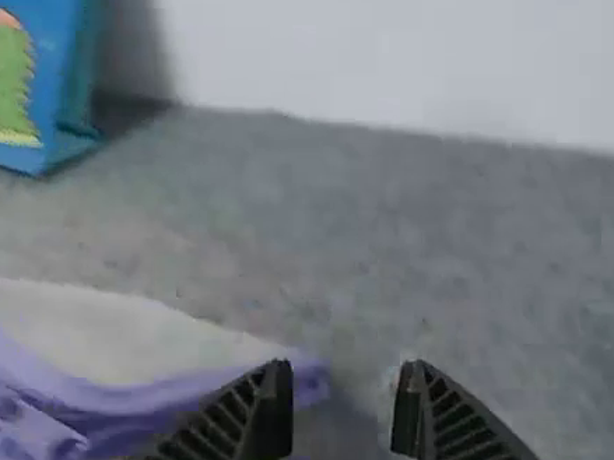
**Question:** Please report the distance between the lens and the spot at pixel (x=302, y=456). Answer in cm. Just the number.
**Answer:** 29

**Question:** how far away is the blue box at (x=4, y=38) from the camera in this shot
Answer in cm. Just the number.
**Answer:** 53

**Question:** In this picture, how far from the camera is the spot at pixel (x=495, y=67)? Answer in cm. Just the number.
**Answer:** 46

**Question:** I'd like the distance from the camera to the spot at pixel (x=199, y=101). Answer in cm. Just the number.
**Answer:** 58

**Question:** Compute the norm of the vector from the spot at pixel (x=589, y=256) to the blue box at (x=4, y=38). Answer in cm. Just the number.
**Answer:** 47

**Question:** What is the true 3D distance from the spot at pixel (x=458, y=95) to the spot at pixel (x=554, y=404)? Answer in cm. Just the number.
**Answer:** 28

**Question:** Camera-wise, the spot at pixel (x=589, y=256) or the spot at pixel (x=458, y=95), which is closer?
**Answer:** spot at pixel (x=589, y=256)

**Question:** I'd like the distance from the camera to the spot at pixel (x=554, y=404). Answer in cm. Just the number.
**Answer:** 29

